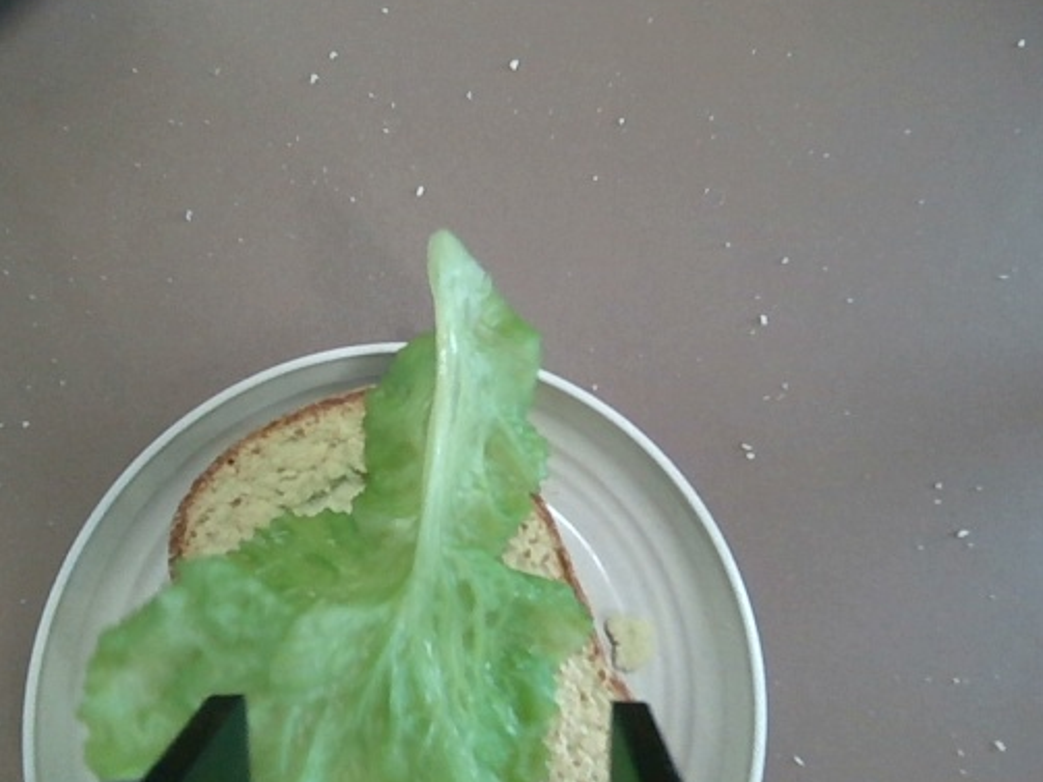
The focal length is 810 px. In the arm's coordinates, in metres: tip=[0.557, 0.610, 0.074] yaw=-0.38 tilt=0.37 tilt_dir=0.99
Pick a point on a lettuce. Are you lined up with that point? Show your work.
Lettuce: pixel (380, 668)
Where the gripper would land: (433, 733)
Error right in the image ≈ -0.011 m
Error up in the image ≈ 0.013 m
Image right, in the arm's axes = (cos(yaw), sin(yaw)) = (cos(-0.38), sin(-0.38)) = (0.929, -0.371)
Image up, in the arm's axes = (-sin(yaw), cos(yaw)) = (0.371, 0.929)
Move = error right × image right + error up × image up = -0.011 × (0.929, -0.371) + 0.013 × (0.371, 0.929) = (-0.005, 0.016) m
Target = tip + move = (0.557, 0.610) + (-0.005, 0.016) = (0.552, 0.626) m
Distance to move = √((-0.005)² + 0.016²) = 0.017 m
Lined up (within 0.02 m)? 0.017 < 0.02, so yes
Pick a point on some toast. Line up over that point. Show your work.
Toast: pixel (287, 484)
Where the gripper would land: (433, 733)
Error right in the image ≈ -0.040 m
Error up in the image ≈ 0.063 m
Image right, in the arm's axes = (cos(yaw), sin(yaw)) = (cos(-0.38), sin(-0.38)) = (0.929, -0.371)
Image up, in the arm's axes = (-sin(yaw), cos(yaw)) = (0.371, 0.929)
Move = error right × image right + error up × image up = -0.040 × (0.929, -0.371) + 0.063 × (0.371, 0.929) = (-0.014, 0.073) m
Target = tip + move = (0.557, 0.610) + (-0.014, 0.073) = (0.543, 0.683) m
Distance to move = √((-0.014)² + 0.073²) = 0.074 m
Lined up to begin with (within 0.02 m)? 0.074 ≥ 0.02, so no
